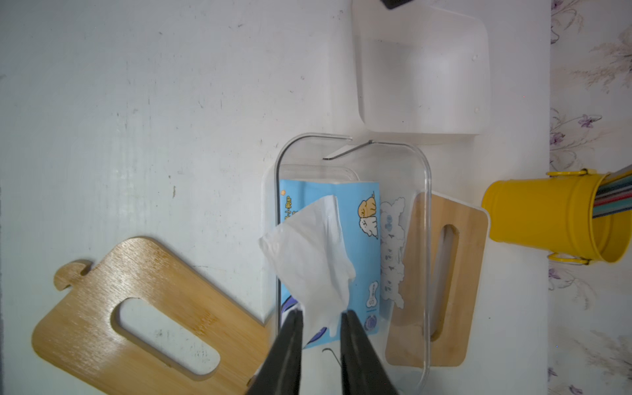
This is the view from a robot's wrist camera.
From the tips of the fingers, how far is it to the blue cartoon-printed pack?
The Euclidean distance from the gripper fingertips to the blue cartoon-printed pack is 11.9 cm.

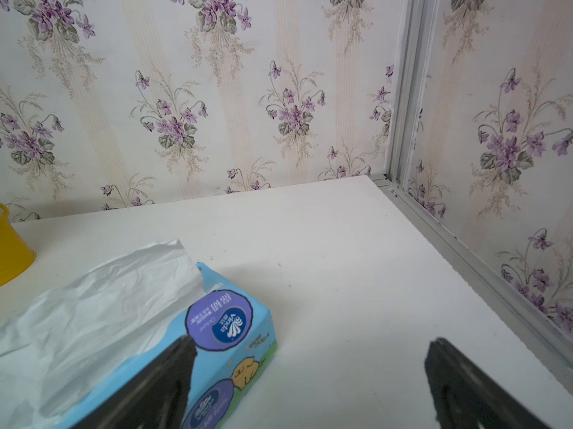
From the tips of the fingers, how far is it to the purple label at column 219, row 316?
The Euclidean distance from the gripper fingertips to the purple label at column 219, row 316 is 10.6 cm.

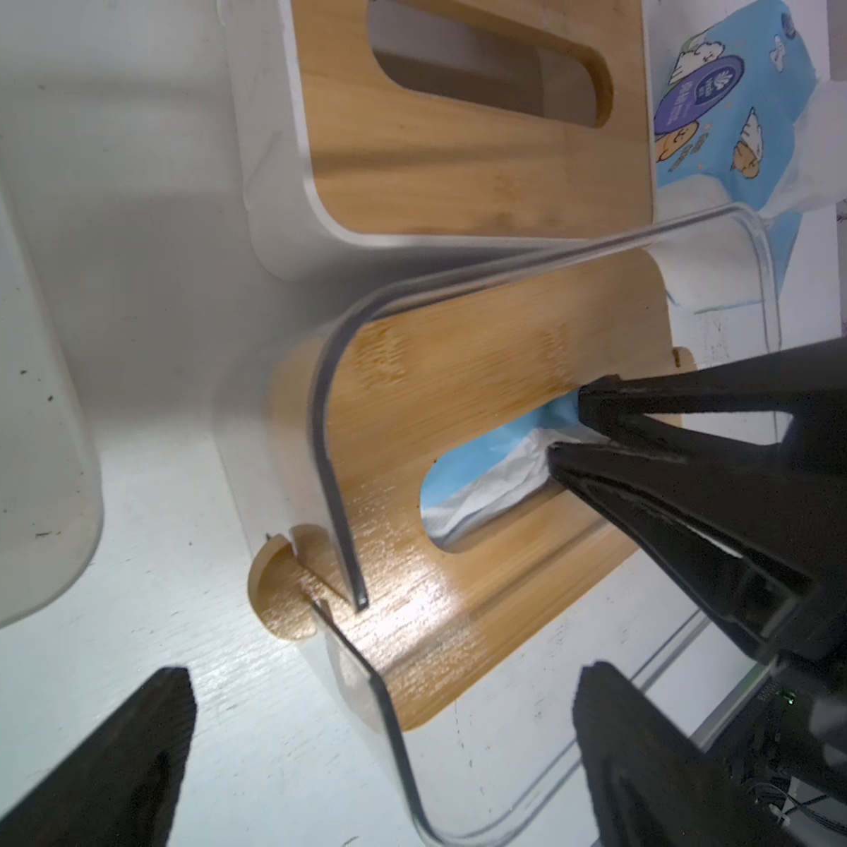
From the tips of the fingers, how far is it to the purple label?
The Euclidean distance from the gripper fingertips to the purple label is 34.6 cm.

